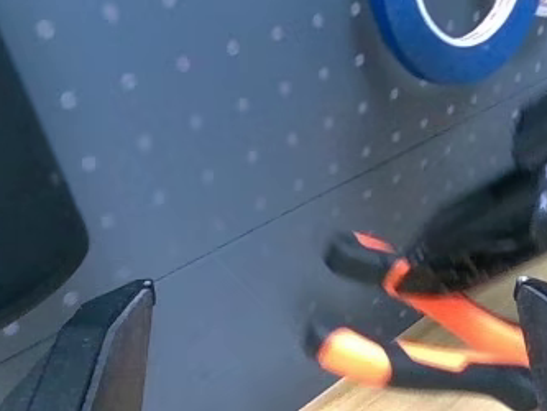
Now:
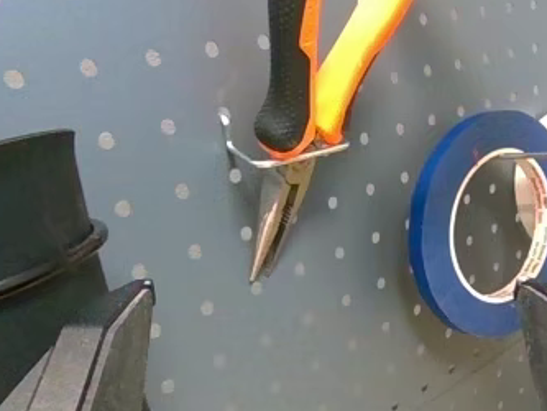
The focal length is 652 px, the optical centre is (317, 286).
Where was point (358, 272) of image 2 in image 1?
[292, 2]
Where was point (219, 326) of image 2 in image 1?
[125, 39]
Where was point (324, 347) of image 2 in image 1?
[253, 87]
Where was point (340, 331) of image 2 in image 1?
[272, 71]
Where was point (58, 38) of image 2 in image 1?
out of view
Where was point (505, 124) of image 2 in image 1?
out of view
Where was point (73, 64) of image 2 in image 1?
out of view
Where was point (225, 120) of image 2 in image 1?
out of view
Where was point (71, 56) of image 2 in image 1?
out of view
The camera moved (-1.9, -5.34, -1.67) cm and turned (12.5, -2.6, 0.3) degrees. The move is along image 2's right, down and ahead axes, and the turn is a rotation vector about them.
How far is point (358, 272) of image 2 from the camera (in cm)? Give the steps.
Match in image 1: (292, 2)
Lens distortion: small
Without the rotation = (292, 2) rotated by (-12.5, 2.6, -0.3) degrees = (321, 159)
Shift in y = 159 - 272 = -113 px
Pixels from centre = 159 - 286 = -127 px
Depth = (focal length * move down - pixels from centre * move ahead) / shift = (652 * (-5.34) - (-127) * (-1.67)) / (-113) = (-3481.68 - 212.09) / (-113) = -3693.77 / (-113) = 32.7 cm
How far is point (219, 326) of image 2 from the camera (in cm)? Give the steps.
Match in image 1: (125, 39)
Lens distortion: small
Without the rotation = (125, 39) rotated by (-12.5, 2.6, -0.3) degrees = (166, 194)
Shift in y = 194 - 326 = -132 px
Pixels from centre = 194 - 286 = -92 px
Depth = (focal length * move down - pixels from centre * move ahead) / shift = (652 * (-5.34) - (-92) * (-1.67)) / (-132) = (-3481.68 - 153.64) / (-132) = -3635.32 / (-132) = 27.5 cm
